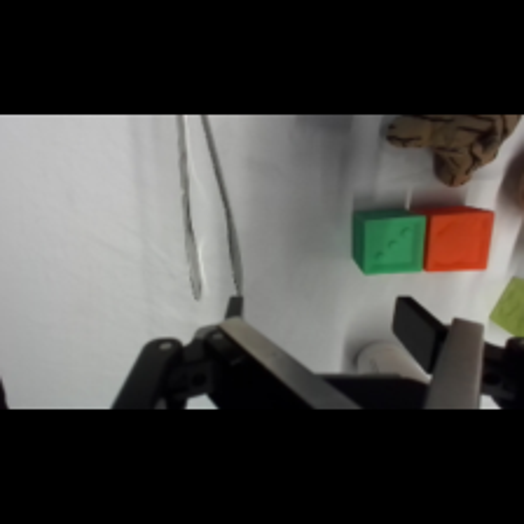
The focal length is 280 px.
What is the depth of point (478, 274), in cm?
32.2
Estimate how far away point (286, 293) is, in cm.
34.8
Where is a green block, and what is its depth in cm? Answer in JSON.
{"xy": [389, 239], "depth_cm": 26.4}
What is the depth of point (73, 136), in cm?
31.1
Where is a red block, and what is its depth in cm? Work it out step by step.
Position in the image: (459, 237)
Edges: (426, 238), (490, 238)
Apparent size = 490 - 426 = 64 px
Physical size ≈ 5.6 cm
Depth = focal length × physical size / apparent size = 280 × 5.6 / 64 = 24.5 cm
